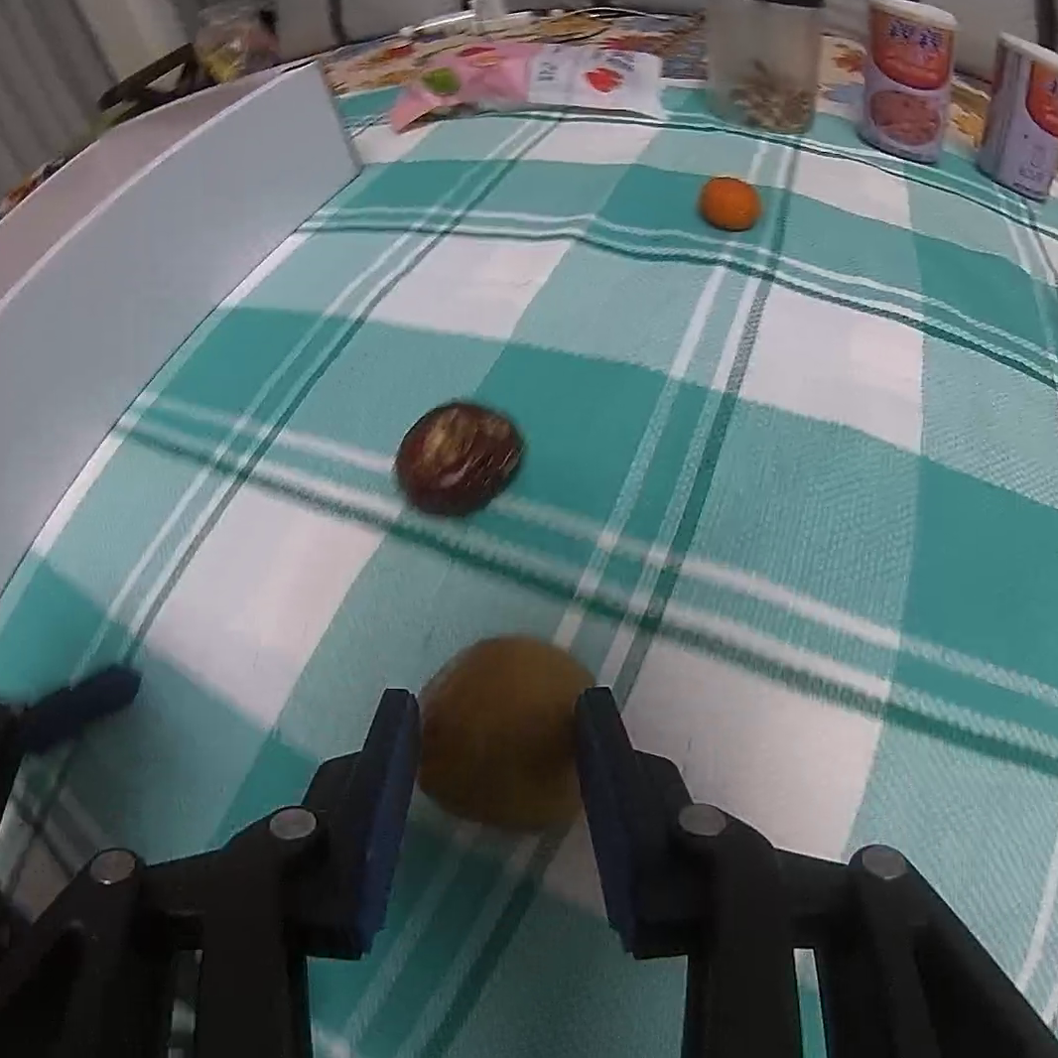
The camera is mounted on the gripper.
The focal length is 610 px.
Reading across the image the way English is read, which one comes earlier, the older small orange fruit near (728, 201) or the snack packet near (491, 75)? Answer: the snack packet
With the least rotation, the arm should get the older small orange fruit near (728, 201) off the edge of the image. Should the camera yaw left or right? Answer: left
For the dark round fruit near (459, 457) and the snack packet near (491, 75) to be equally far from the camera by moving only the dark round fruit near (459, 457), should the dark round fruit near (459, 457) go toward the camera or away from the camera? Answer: away from the camera
